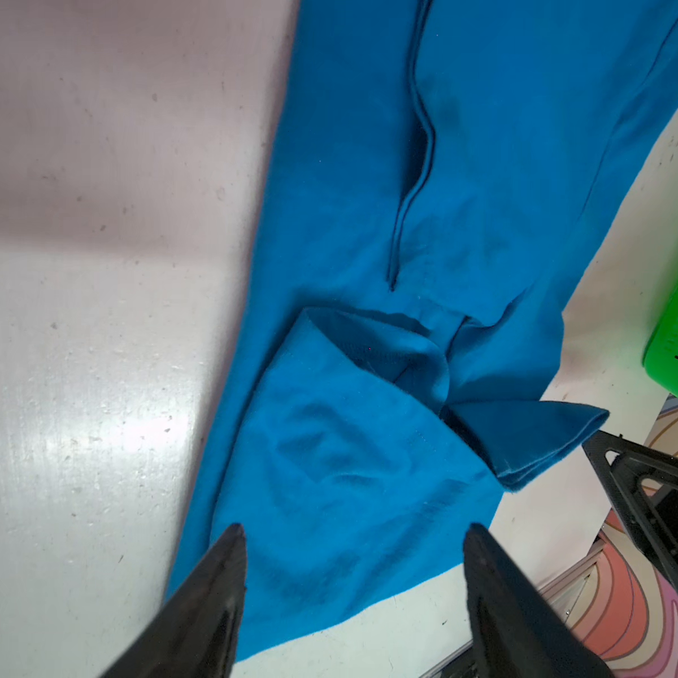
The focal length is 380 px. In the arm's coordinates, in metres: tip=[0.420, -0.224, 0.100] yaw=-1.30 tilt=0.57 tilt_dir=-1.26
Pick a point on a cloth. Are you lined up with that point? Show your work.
Cloth: pixel (474, 121)
Spot straight below the gripper: (249, 395)
Offset right in the picture ≈ 0.108 m
Offset up in the picture ≈ 0.093 m
Picture right, in the arm's axes = (cos(yaw), sin(yaw)) = (cos(-1.30), sin(-1.30)) = (0.267, -0.964)
Picture up, in the arm's axes = (-sin(yaw), cos(yaw)) = (0.964, 0.267)
Move = offset right × picture right + offset up × picture up = 0.108 × (0.267, -0.964) + 0.093 × (0.964, 0.267) = (0.118, -0.079) m
Goal = tip + move = (0.420, -0.224) + (0.118, -0.079) = (0.538, -0.303) m
Length of the move = √(0.118² + (-0.079)²) = 0.142 m
Lined up (within 0.02 m)? 0.142 ≥ 0.02, so no
